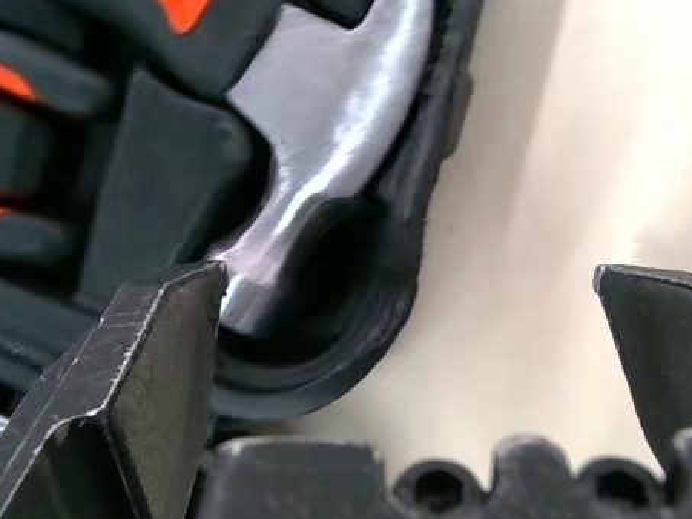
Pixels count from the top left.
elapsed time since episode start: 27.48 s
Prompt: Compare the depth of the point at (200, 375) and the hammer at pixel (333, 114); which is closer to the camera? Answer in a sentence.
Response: The point at (200, 375) is closest.

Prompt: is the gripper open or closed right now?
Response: The gripper is open.

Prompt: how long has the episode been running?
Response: 27.48 s

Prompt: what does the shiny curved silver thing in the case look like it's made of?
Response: metal, probably steel

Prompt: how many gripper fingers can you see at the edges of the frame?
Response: Two gripper fingers are visible, one on each side.

